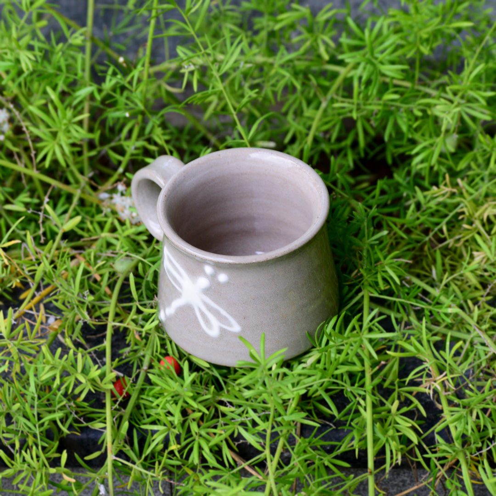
(1) Tell me how far into the scene the green stem near (x=218, y=80) sits, measured from the camera. (in cm) Round it.
Solution: 45
(2) How far does the camera sit from the mug rim? (in cm) Round it.
Solution: 37
(3) How far from the camera would you say the mug handle is? (in cm) Round it.
Solution: 45
